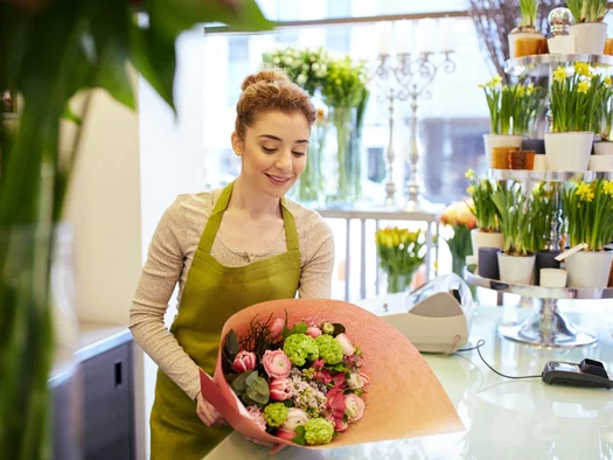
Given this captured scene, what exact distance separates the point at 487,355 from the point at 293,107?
0.96 m

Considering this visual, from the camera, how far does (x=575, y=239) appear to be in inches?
93.0

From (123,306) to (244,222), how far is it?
1352mm

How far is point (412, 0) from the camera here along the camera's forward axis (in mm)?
4050

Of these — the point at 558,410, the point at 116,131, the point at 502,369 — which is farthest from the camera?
the point at 116,131

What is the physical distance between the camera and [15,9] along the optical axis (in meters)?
0.44

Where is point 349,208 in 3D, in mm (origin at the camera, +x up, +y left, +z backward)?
(117, -234, -4025)

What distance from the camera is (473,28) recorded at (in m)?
3.98

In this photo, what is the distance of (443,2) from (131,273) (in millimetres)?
2226

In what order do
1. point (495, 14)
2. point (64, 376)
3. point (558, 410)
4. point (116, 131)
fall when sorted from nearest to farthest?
point (64, 376)
point (558, 410)
point (116, 131)
point (495, 14)

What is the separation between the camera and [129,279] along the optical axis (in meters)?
3.08

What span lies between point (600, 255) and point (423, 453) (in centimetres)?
115

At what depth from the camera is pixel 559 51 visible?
8.03ft

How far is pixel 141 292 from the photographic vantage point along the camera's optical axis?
6.13 ft

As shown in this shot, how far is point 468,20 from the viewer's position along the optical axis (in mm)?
3960

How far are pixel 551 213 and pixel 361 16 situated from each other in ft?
6.88

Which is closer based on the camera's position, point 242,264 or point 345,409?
point 345,409

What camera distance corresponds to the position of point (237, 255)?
75.0 inches

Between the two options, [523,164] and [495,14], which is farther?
[495,14]

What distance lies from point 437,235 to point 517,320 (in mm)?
1326

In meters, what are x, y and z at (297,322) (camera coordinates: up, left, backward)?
(-0.19, 0.02, -1.49)

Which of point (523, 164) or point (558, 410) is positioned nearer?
point (558, 410)

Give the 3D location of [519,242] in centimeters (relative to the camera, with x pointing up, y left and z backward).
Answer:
(-4, -69, -240)
